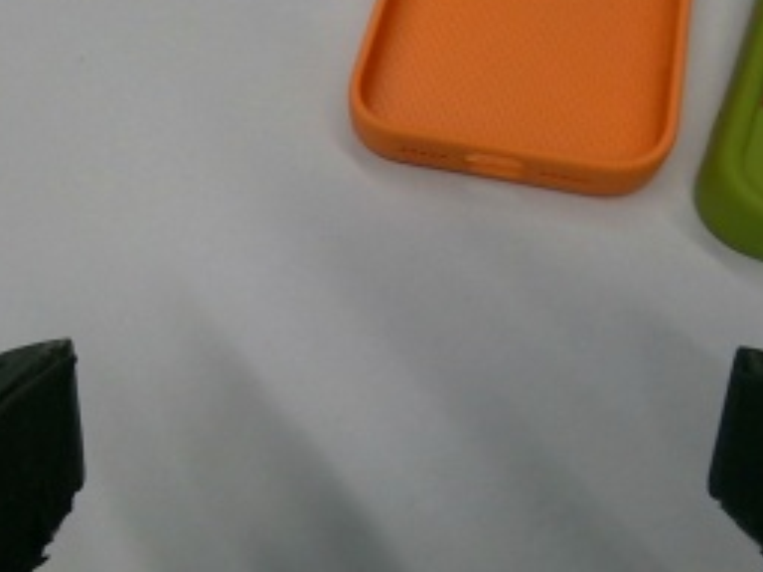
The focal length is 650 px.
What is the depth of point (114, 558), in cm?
13.0
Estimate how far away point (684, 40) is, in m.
0.155
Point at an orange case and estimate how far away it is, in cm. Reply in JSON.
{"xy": [526, 58], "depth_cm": 16.5}
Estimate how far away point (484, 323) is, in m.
0.140
